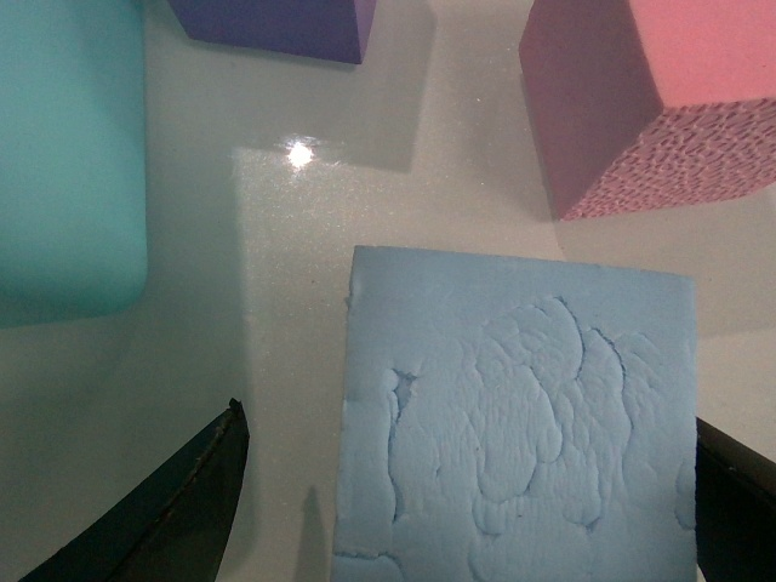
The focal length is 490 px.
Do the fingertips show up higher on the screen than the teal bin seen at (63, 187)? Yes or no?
no
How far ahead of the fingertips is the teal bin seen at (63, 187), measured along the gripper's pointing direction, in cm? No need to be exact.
2 centimeters
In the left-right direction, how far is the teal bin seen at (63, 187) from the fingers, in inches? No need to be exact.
left 3 inches
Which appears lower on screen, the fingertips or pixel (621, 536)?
pixel (621, 536)
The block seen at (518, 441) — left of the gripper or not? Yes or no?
no
